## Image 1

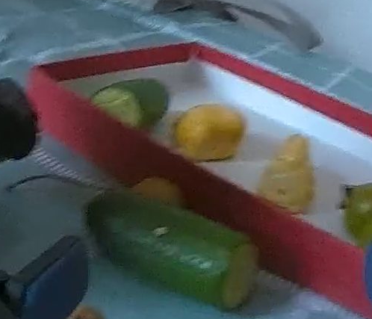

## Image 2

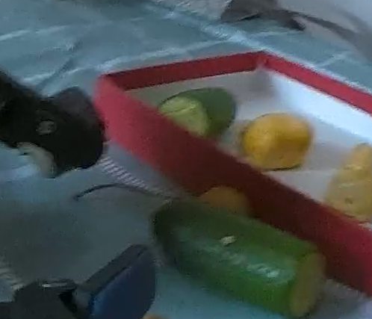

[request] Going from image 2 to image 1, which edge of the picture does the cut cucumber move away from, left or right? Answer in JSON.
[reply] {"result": "right"}
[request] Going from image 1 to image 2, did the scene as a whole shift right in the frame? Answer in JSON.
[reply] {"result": "yes"}
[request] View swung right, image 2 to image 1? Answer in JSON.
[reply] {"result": "yes"}
